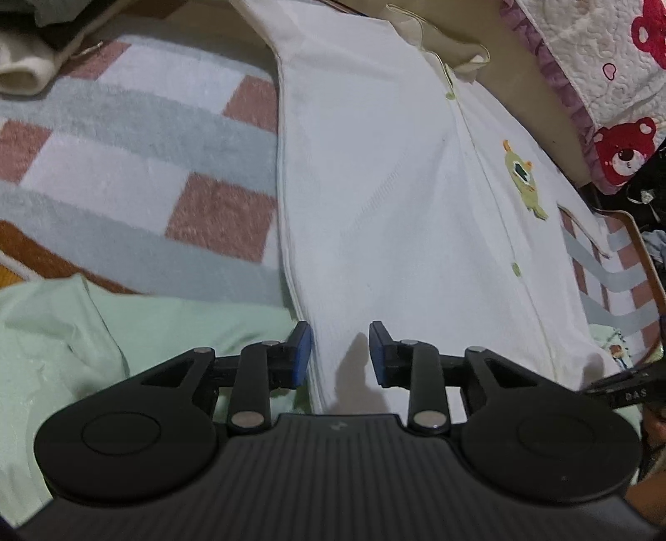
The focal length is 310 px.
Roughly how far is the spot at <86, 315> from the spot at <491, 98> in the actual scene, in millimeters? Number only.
720
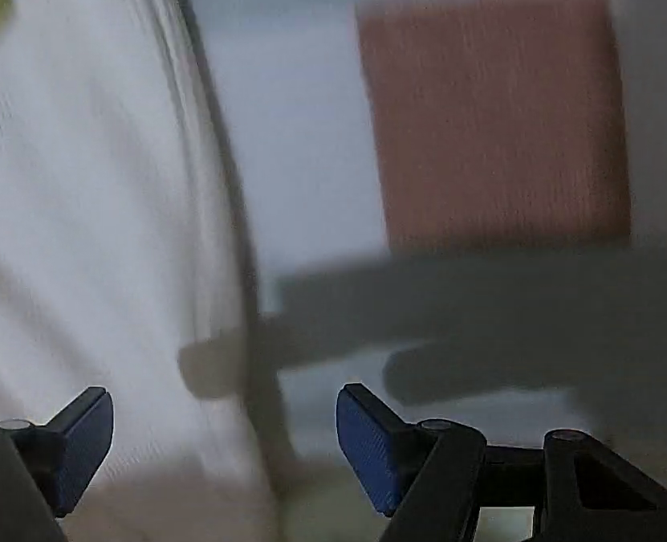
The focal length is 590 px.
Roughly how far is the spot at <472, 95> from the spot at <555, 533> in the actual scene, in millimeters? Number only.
109
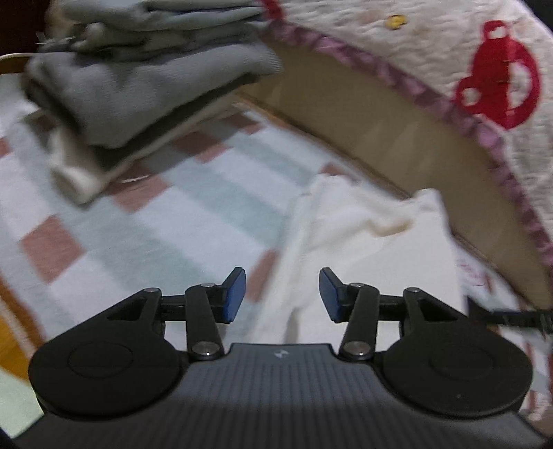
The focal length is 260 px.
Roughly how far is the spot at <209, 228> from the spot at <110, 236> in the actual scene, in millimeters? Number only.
109
